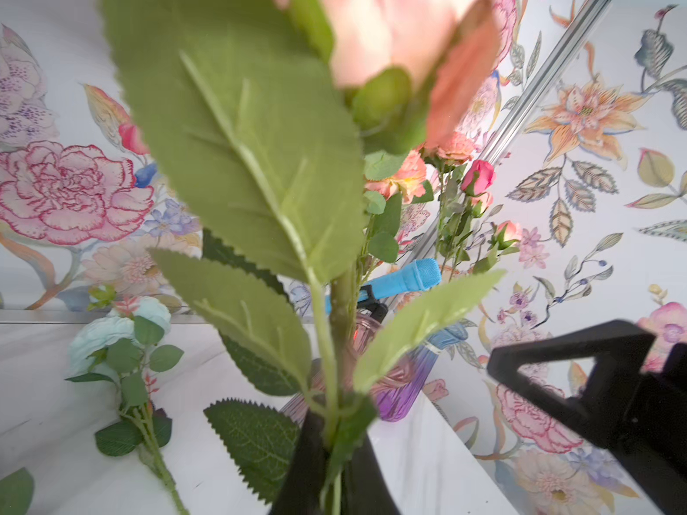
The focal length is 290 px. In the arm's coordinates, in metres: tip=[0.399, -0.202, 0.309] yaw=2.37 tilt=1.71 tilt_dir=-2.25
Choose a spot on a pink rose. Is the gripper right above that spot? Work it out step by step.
Pink rose: pixel (64, 195)
Going straight down, the gripper lands at: (334, 413)
Offset right in the picture ≈ -0.288 m
Offset up in the picture ≈ 0.271 m
Picture right, in the arm's axes = (cos(yaw), sin(yaw)) = (cos(2.37), sin(2.37)) = (-0.717, 0.697)
Picture up, in the arm's axes = (-sin(yaw), cos(yaw)) = (-0.697, -0.717)
Move = offset right * picture right + offset up * picture up = -0.288 * (-0.717, 0.697) + 0.271 * (-0.697, -0.717) = (0.018, -0.395) m
Goal = tip + move = (0.399, -0.202) + (0.018, -0.395) = (0.417, -0.597) m
Length of the move = sqrt(0.018^2 + (-0.395)^2) = 0.395 m
Lined up (within 0.02 m)? 0.395 >= 0.02, so no
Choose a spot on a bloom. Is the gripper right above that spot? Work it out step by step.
Bloom: pixel (6, 86)
Going straight down, the gripper lands at: (334, 413)
Offset right in the picture ≈ -0.336 m
Offset up in the picture ≈ 0.232 m
Picture right, in the arm's axes = (cos(yaw), sin(yaw)) = (cos(2.37), sin(2.37)) = (-0.717, 0.697)
Picture up, in the arm's axes = (-sin(yaw), cos(yaw)) = (-0.697, -0.717)
Move = offset right * picture right + offset up * picture up = -0.336 * (-0.717, 0.697) + 0.232 * (-0.697, -0.717) = (0.079, -0.401) m
Goal = tip + move = (0.399, -0.202) + (0.079, -0.401) = (0.478, -0.603) m
Length of the move = sqrt(0.079^2 + (-0.401)^2) = 0.409 m
Lined up (within 0.02 m)? 0.409 >= 0.02, so no
